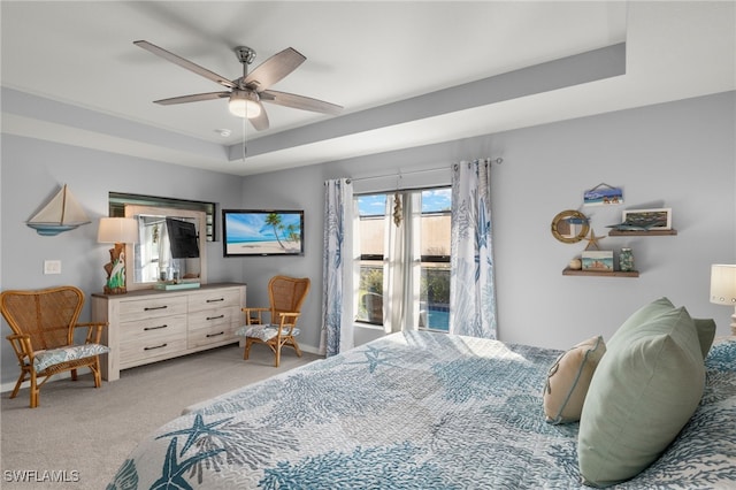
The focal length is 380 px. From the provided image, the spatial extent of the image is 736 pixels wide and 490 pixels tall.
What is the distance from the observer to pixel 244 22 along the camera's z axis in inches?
88.6

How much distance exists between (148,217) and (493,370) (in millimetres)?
4510

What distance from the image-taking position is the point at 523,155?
138 inches

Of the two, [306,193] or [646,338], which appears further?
[306,193]

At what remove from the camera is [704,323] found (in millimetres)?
1602

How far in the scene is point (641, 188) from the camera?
2.96 meters

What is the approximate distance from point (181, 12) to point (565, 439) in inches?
109

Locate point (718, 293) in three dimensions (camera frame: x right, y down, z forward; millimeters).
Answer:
(2131, 297, 2307)

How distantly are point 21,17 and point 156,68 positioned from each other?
2.46 ft

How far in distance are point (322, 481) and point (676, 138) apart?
3.35 meters

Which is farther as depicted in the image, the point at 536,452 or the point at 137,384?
the point at 137,384

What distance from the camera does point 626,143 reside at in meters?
3.03

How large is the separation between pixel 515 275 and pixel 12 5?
3.98 metres

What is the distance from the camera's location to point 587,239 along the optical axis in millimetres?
3176

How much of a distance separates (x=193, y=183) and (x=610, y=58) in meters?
4.84

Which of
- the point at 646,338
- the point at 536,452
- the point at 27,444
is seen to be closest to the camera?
the point at 646,338

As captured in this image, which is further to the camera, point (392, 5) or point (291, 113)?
point (291, 113)

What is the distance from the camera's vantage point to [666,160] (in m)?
2.87

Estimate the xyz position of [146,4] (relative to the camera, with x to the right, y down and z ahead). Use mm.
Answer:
(-1217, -1325, 2084)

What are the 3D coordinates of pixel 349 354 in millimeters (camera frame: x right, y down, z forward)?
(-116, 673, 2324)

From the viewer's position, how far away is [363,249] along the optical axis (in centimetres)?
476

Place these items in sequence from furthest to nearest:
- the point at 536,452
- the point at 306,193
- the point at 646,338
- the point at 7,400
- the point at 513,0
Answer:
the point at 306,193
the point at 7,400
the point at 513,0
the point at 536,452
the point at 646,338

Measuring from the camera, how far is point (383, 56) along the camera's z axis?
262 centimetres
